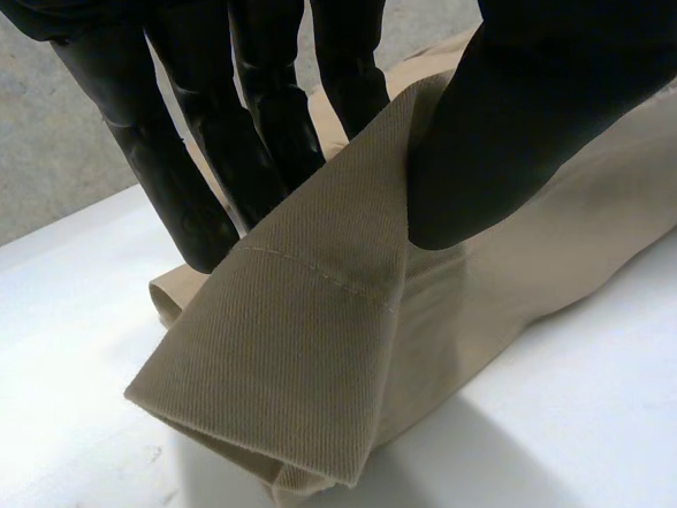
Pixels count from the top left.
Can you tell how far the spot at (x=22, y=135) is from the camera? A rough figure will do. 59 cm, roughly.
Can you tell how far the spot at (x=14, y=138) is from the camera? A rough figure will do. 58 cm, roughly.
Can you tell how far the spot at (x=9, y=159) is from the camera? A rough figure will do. 59 cm, roughly.
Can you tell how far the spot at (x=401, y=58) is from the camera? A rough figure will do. 80 cm, roughly.
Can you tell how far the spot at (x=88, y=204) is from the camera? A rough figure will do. 64 cm, roughly.
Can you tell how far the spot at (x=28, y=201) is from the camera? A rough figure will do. 61 cm, roughly.
